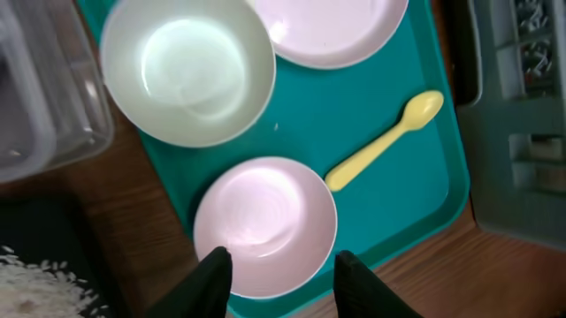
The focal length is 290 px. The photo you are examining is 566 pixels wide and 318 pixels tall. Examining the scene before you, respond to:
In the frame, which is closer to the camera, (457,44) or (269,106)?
(269,106)

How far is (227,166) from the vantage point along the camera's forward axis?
0.872 ft

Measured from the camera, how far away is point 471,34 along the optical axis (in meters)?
0.293

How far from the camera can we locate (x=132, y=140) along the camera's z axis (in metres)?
0.242

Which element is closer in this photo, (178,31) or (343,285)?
(343,285)

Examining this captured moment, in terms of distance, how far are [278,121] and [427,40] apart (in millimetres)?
184

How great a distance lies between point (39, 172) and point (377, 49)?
310mm

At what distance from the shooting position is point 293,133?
28.0 cm

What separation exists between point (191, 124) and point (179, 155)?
0.098ft

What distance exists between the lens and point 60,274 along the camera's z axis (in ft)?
0.774

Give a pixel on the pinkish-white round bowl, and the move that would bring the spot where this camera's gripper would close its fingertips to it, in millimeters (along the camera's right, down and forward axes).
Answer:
(264, 220), offset (-17, 23, 175)

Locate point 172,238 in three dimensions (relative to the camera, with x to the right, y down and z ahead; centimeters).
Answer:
(-10.2, 7.1, 26.2)

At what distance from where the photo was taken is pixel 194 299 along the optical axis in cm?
6.0

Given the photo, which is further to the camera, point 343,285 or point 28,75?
point 28,75

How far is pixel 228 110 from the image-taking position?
0.254 m

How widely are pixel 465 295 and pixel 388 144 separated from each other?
250mm

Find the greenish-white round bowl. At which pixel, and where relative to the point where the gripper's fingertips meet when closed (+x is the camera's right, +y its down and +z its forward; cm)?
(185, 71), offset (-8.3, -10.9, 14.7)

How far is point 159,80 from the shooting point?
237 mm

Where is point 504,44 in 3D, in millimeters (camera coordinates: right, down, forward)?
(209, -110, 269)
